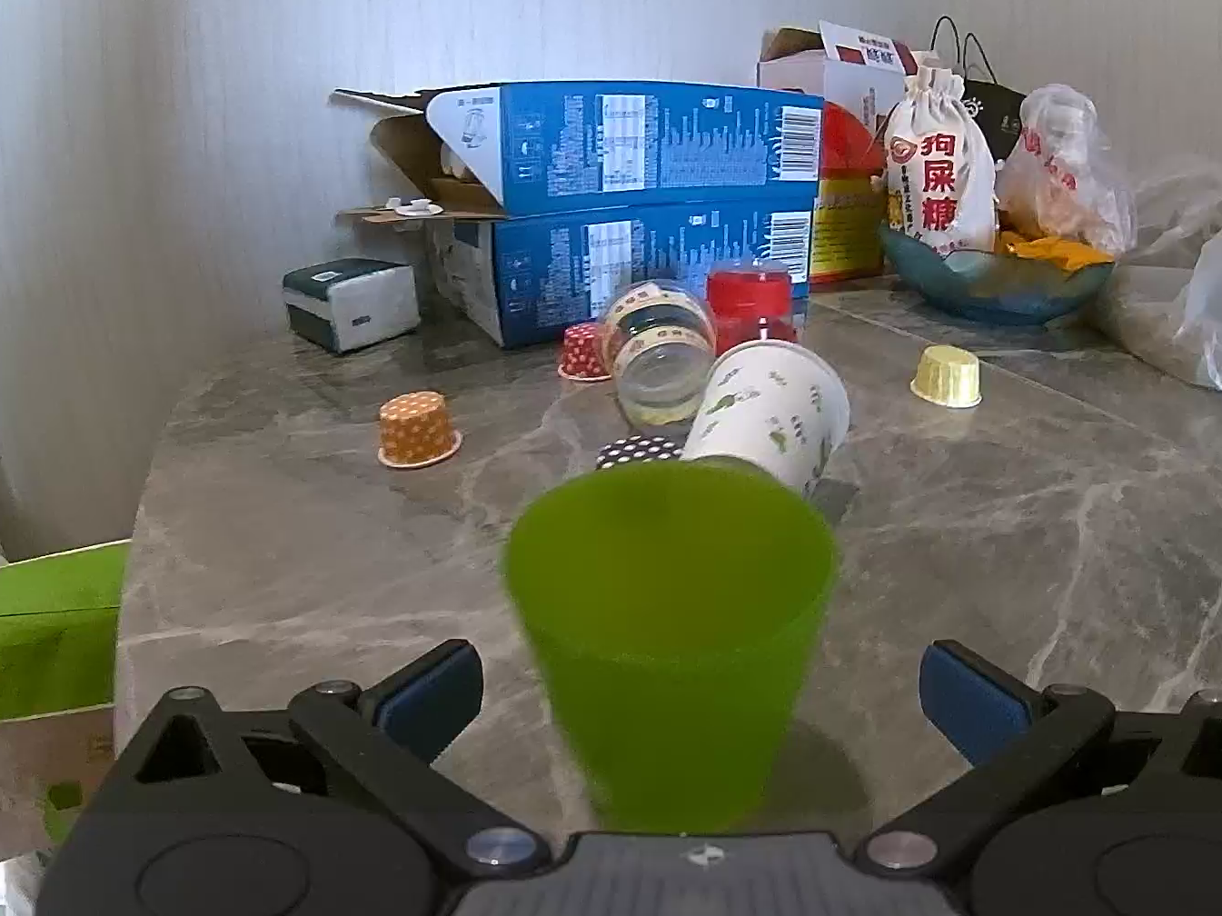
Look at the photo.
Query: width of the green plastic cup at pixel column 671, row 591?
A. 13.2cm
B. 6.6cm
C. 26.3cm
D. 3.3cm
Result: B
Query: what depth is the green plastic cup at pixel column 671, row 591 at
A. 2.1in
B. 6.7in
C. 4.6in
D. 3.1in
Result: B
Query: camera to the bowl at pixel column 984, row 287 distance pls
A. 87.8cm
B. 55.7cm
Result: B
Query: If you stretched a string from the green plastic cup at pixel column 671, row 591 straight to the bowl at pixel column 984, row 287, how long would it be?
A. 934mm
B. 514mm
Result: B
